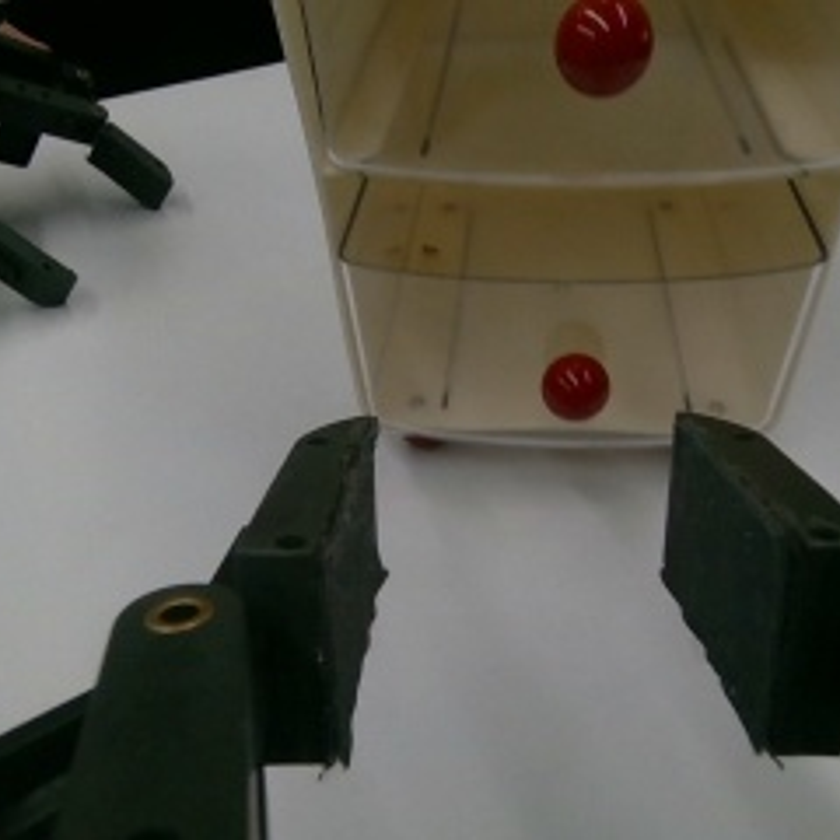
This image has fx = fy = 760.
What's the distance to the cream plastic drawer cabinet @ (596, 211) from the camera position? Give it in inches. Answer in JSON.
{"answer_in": 7.2}
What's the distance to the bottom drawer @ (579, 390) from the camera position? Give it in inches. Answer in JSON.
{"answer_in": 8.3}
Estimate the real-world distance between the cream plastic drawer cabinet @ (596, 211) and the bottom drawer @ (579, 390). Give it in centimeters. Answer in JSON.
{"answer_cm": 5.0}
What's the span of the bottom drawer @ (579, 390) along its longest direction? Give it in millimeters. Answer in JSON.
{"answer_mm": 124}
